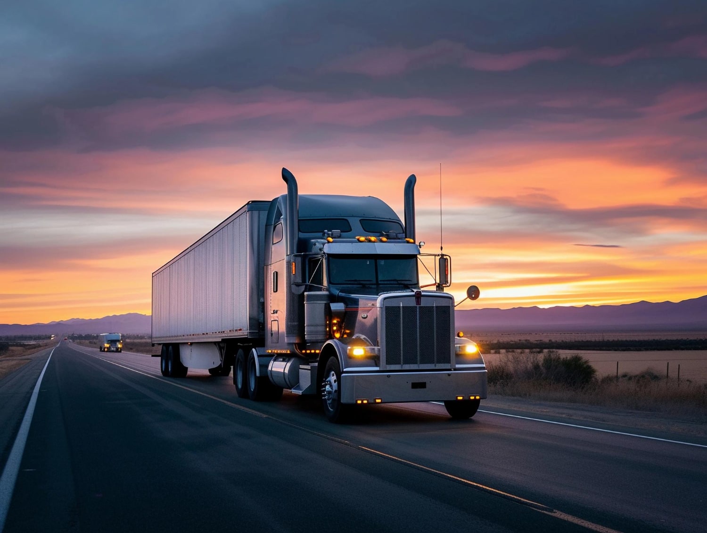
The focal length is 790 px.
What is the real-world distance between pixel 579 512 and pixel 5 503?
223 inches

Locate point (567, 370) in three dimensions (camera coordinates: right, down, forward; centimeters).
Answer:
(803, 388, 2950)

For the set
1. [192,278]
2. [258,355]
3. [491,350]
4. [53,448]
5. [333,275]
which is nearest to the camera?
[53,448]

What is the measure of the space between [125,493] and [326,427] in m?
5.84

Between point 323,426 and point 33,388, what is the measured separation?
1697cm

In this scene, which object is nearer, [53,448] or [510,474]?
[510,474]

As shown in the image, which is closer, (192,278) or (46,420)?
(46,420)

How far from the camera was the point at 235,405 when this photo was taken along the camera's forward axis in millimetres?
18484

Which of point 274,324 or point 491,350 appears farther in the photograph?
point 491,350

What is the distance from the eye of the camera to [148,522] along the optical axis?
7.09 meters

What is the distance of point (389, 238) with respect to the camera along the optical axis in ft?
56.4

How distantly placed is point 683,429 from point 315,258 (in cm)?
768

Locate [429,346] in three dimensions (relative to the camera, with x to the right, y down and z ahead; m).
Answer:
(1.39, 1.46, 14.34)

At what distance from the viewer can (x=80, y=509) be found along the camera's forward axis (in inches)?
303

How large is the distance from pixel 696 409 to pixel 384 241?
302 inches

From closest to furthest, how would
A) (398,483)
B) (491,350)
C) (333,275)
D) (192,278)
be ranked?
1. (398,483)
2. (333,275)
3. (192,278)
4. (491,350)

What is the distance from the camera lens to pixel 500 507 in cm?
734

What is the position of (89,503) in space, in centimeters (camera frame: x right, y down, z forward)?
(-267, 240, 795)

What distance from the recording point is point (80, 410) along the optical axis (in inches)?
722

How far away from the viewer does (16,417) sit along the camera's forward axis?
56.2ft

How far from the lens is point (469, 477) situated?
8.84 meters

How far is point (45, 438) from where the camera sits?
1312cm

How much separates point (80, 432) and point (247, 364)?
710 centimetres
